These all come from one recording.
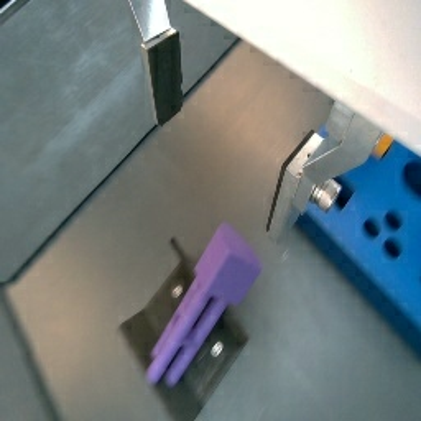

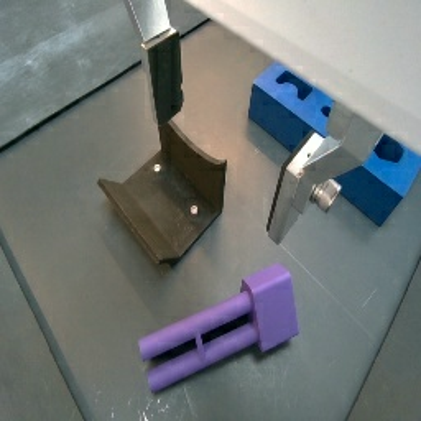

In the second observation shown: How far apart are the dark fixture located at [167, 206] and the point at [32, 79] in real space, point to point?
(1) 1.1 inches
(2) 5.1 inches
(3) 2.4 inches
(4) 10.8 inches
(4) 10.8 inches

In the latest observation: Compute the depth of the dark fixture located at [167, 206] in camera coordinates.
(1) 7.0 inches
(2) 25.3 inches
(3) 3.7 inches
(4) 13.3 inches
(4) 13.3 inches

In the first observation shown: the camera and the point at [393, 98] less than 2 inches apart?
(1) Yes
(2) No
(2) No

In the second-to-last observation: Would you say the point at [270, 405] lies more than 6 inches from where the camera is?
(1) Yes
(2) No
(1) Yes

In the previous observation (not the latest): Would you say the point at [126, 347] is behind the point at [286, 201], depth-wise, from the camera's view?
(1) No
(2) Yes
(2) Yes

